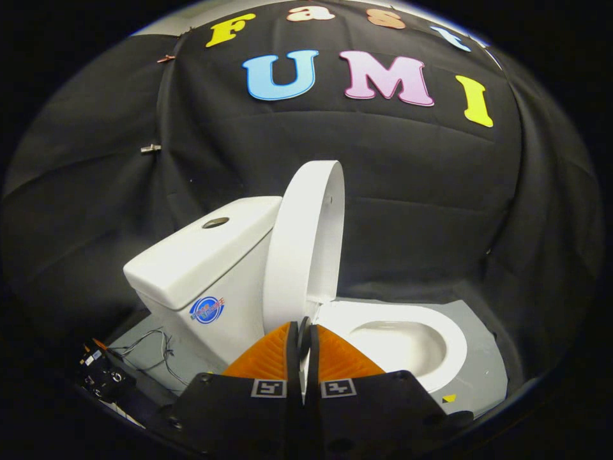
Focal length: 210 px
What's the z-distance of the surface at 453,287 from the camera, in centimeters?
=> 90.5 centimeters
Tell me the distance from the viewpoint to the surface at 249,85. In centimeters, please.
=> 67.2 centimeters
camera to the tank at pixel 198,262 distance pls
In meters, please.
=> 0.206 meters
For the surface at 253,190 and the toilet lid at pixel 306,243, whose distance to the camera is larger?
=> the surface at 253,190
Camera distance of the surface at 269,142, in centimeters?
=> 76.6 centimeters
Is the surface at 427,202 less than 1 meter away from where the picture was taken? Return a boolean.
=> true
